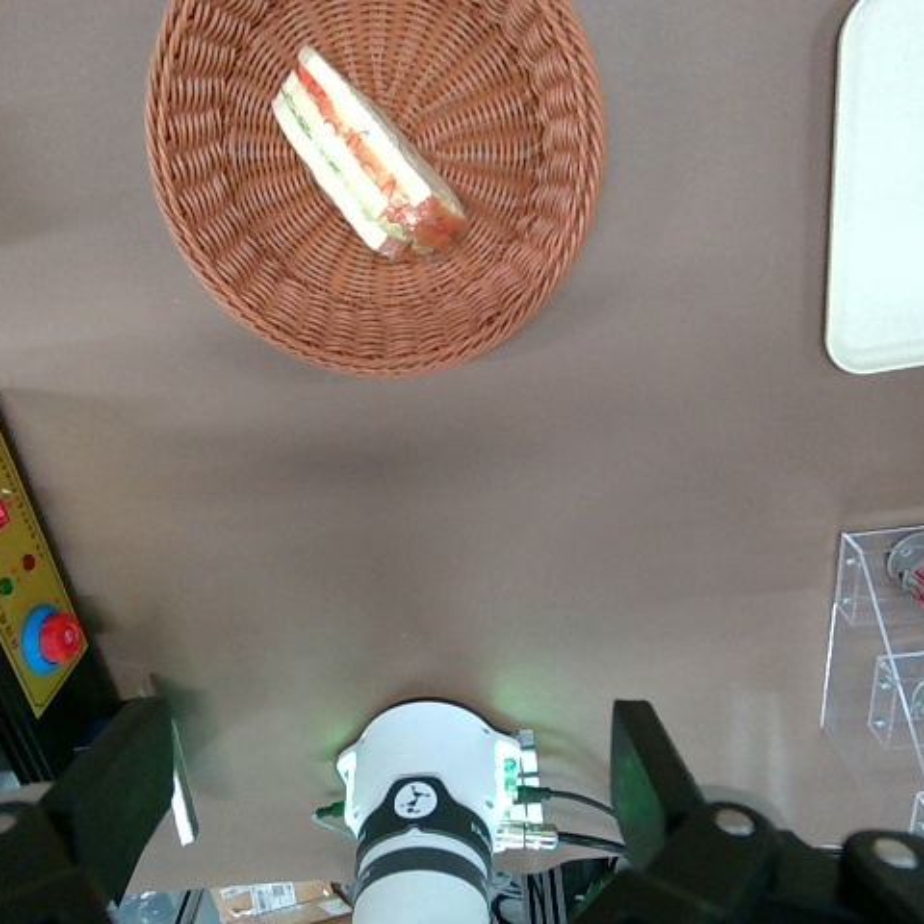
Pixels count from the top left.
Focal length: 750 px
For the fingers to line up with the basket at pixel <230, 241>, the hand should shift 144 millimeters to the left.
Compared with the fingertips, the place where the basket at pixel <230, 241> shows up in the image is higher.
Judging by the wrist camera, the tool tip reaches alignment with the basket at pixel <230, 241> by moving up.
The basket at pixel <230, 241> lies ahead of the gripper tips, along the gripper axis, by 396 millimeters.
